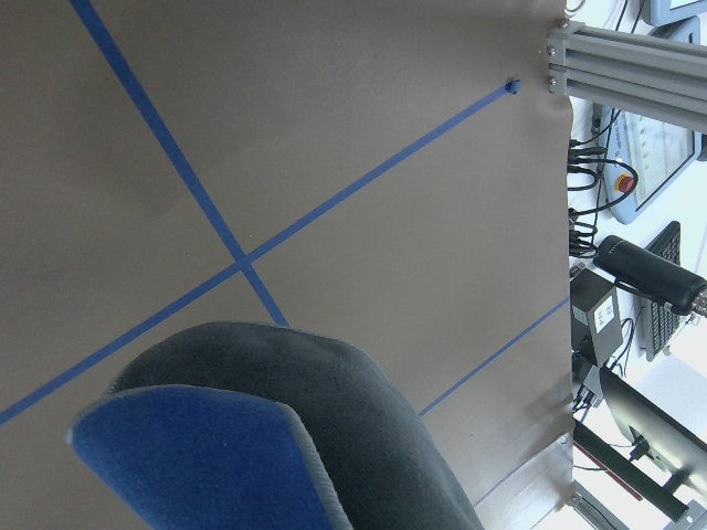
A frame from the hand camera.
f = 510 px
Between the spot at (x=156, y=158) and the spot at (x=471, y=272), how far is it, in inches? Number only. 15.9
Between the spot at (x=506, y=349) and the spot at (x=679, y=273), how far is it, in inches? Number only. 14.9
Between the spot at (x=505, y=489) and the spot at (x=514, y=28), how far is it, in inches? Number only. 35.7
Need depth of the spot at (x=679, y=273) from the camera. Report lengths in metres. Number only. 0.902
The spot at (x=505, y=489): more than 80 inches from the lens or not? Nope.
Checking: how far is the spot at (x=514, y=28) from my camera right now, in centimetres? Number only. 48.9
